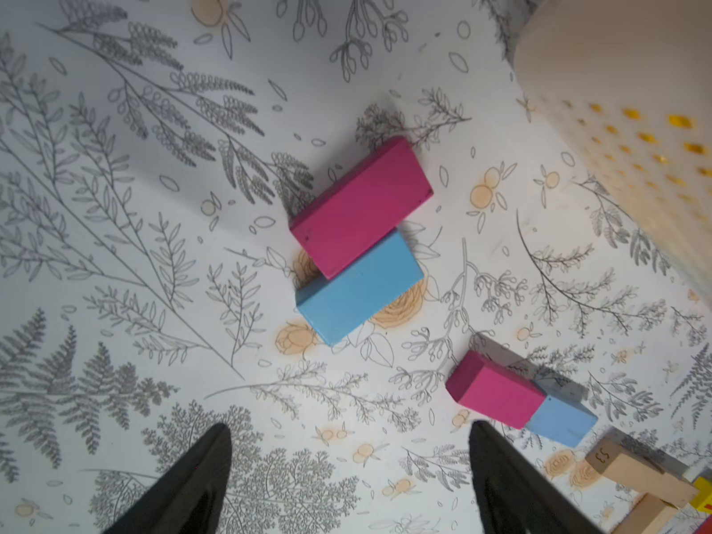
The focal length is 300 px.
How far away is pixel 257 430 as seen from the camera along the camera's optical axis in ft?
0.556

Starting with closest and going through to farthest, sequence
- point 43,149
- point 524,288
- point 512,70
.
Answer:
point 43,149
point 512,70
point 524,288

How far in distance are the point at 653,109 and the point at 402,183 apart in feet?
0.251

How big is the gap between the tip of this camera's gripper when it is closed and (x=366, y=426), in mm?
103

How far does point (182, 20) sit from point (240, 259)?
0.284 feet

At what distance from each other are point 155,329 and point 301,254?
75 millimetres

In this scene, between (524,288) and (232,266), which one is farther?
(524,288)

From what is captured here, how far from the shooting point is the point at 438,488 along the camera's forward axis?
0.742ft

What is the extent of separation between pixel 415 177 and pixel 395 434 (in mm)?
153

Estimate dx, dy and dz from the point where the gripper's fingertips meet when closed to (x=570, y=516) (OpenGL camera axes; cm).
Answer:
(4.6, 0.3, 3.3)

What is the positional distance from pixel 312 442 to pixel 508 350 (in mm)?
135

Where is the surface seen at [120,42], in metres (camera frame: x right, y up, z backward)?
(-0.084, 0.074, -0.102)

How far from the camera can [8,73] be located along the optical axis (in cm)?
9.7

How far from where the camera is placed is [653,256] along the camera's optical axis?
7.95 inches

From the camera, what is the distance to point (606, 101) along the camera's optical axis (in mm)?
97

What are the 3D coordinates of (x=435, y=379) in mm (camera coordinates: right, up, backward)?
(49, -66, -190)

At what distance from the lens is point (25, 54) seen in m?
0.097

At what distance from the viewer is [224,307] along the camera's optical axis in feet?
0.466

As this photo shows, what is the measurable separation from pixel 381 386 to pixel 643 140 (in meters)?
0.154

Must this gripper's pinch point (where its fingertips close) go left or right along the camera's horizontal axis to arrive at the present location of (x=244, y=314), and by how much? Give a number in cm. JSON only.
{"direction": "left", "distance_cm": 5.2}

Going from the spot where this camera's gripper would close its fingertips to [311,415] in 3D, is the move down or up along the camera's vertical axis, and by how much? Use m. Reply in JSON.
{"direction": "down", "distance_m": 0.032}

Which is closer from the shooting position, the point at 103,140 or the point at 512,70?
the point at 103,140

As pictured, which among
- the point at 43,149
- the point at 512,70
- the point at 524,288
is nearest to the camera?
the point at 43,149

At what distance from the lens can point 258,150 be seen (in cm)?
12.4

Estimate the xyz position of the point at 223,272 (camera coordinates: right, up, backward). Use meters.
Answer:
(-0.062, -0.002, -0.137)

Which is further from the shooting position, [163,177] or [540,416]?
[540,416]

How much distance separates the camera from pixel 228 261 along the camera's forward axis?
0.136 meters
